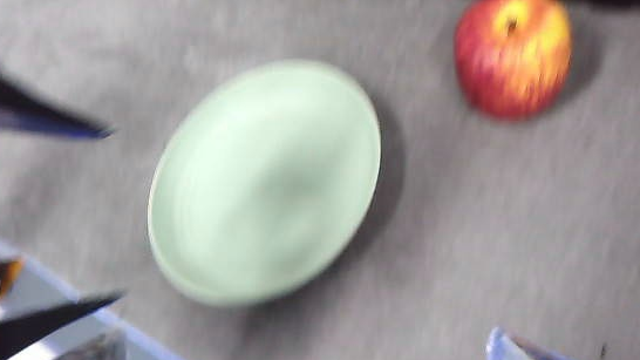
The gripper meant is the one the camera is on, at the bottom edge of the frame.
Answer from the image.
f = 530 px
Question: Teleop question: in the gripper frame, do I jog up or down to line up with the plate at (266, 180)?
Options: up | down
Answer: down

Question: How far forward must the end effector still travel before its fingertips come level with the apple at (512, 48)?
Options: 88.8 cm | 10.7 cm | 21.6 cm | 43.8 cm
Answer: 21.6 cm

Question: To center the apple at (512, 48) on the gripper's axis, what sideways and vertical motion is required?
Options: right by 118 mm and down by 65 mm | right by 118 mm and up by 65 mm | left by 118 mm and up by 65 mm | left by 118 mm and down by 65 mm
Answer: right by 118 mm and up by 65 mm

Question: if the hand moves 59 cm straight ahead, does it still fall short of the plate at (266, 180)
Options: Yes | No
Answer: No

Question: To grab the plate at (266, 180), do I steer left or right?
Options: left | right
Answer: left

